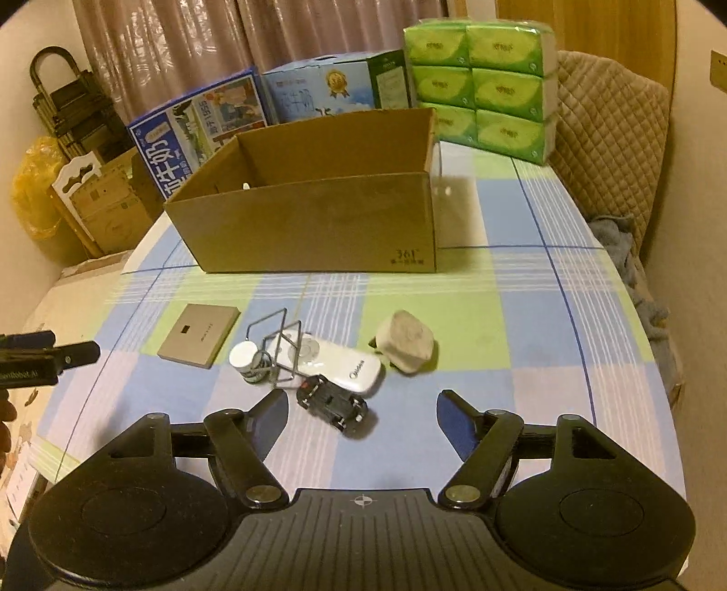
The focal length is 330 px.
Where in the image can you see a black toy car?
(332, 405)

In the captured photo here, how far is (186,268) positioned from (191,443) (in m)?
0.485

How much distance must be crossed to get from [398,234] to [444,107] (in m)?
0.386

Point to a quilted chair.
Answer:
[609,150]

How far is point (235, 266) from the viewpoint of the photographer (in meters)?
0.439

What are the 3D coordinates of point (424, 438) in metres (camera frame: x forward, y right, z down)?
(0.259, 0.049, 0.099)

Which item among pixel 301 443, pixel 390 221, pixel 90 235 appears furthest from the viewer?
pixel 90 235

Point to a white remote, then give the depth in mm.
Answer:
(341,364), 304 mm

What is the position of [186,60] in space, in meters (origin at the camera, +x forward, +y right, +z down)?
(1.164, -0.892, -1.277)

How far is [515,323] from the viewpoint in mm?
314

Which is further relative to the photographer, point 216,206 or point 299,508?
point 216,206

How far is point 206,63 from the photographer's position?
1.189 m

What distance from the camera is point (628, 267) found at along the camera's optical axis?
2.055 feet

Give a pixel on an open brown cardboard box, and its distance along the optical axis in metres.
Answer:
[318, 227], 0.358 metres

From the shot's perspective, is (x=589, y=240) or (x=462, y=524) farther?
(x=589, y=240)

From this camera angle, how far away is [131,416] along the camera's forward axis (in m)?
0.316

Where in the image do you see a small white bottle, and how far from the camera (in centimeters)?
[248,362], 30.2 centimeters

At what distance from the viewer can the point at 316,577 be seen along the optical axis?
1.49 inches

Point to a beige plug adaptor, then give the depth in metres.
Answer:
[407, 343], 0.283 metres

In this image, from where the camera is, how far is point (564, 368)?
0.270m

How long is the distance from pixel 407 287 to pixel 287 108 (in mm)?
500

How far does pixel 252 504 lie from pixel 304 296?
1.145 ft

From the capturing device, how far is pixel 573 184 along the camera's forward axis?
655 millimetres
